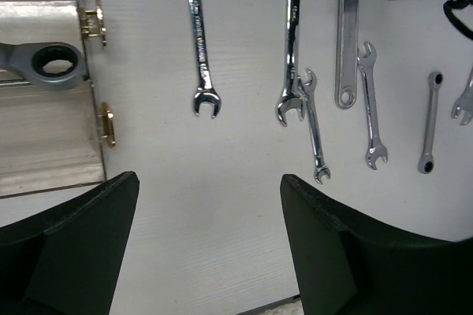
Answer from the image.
- Seen from the camera, which direction should I sweep my arm to get from the small wrench seen at (377, 150) over to the double open-end wrench seen at (206, 95): right or left?
- left
- Were this image turned on its side counterclockwise, would the double open-end wrench seen at (206, 95) be shown above or below the small wrench seen at (377, 150)?
- below
- If a level laser beam moves downward across the image from its top, which of the double open-end wrench seen at (206, 95) or the small wrench seen at (377, 150) does it cross first?
- the double open-end wrench
